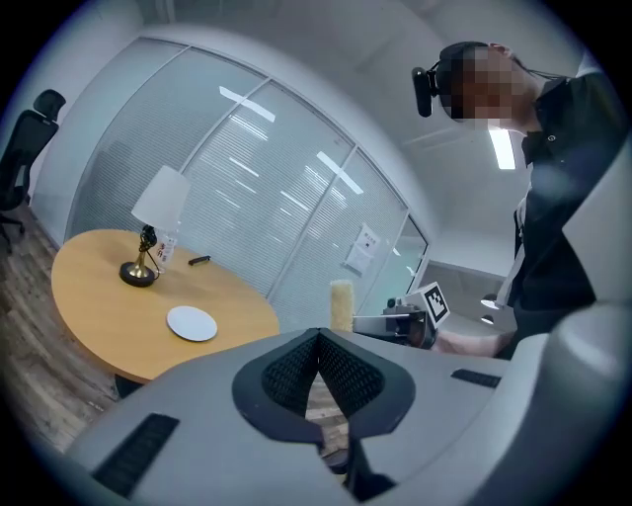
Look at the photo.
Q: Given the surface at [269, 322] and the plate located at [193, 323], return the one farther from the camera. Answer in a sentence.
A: From the camera's viewpoint, the farther of the surface at [269, 322] and the plate located at [193, 323] is the surface at [269, 322].
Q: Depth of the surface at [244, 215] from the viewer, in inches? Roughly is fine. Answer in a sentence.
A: The surface at [244, 215] has a depth from the camera of 43 in.
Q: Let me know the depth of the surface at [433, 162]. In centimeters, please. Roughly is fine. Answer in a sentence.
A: The surface at [433, 162] appears at a camera distance of 173 cm.
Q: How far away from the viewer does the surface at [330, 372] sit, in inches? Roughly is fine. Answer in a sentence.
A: From where the picture was taken, the surface at [330, 372] is about 3 in away.
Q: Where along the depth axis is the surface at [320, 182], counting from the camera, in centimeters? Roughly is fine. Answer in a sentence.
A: Seen from the camera, the surface at [320, 182] lies at a depth of 130 cm.
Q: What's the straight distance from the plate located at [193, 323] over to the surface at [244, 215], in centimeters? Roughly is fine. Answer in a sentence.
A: A string stretched from the plate located at [193, 323] to the surface at [244, 215] would measure 91 cm.
